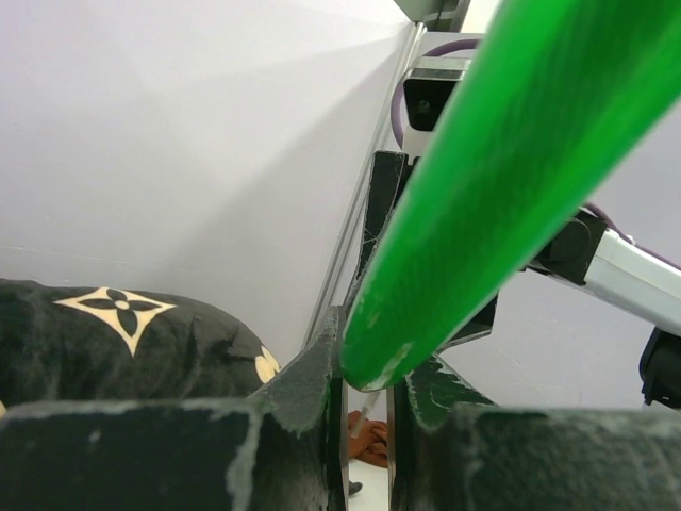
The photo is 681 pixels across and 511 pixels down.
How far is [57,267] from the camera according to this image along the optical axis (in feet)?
2.300

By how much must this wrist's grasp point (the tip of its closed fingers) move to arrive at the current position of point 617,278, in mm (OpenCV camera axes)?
(227, 0, 225)

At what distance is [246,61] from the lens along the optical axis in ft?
2.703

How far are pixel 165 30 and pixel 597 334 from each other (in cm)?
87.9

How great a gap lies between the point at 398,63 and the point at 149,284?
0.768m

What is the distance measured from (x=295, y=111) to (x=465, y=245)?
92.6 centimetres

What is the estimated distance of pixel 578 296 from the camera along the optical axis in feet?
2.711

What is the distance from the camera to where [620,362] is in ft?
2.520

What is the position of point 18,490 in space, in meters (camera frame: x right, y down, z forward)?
(-0.022, 0.016, 0.034)

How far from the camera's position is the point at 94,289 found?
2.108ft

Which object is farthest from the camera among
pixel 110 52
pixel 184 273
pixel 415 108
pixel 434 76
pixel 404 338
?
pixel 184 273

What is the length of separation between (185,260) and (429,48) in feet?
2.467

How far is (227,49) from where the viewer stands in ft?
2.596

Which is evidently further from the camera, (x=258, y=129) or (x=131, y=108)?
(x=258, y=129)

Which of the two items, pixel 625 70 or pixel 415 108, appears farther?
pixel 415 108

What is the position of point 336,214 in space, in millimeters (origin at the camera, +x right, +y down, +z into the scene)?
(-6, -99, 1116)

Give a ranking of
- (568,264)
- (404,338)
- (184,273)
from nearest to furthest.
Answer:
(404,338) → (568,264) → (184,273)

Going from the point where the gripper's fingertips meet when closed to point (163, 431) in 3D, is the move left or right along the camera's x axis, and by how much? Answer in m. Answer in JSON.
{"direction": "left", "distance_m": 0.023}

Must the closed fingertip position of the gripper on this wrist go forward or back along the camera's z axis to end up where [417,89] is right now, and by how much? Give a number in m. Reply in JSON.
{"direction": "forward", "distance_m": 0.135}

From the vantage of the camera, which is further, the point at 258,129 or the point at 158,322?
the point at 258,129

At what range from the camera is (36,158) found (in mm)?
643

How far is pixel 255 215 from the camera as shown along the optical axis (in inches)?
36.95

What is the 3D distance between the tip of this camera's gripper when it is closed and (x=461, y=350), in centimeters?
85.0

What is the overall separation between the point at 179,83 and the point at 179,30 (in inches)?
3.07

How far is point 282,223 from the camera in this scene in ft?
3.269

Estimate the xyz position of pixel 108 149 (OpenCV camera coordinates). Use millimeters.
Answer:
(-341, -156, 704)

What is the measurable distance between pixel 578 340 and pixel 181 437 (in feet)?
2.997
